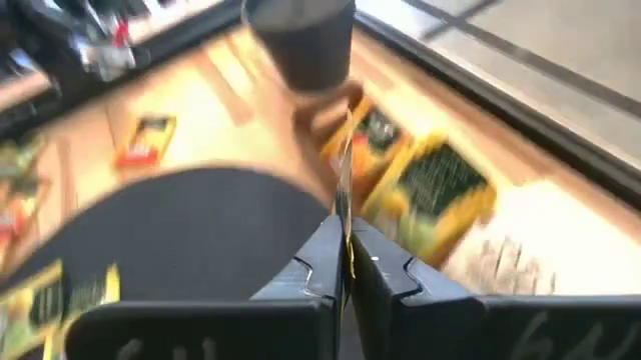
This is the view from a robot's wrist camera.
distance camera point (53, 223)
~13.2 inches
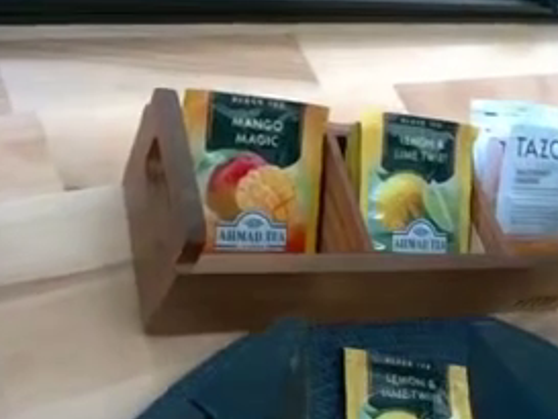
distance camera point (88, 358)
~10.0 inches
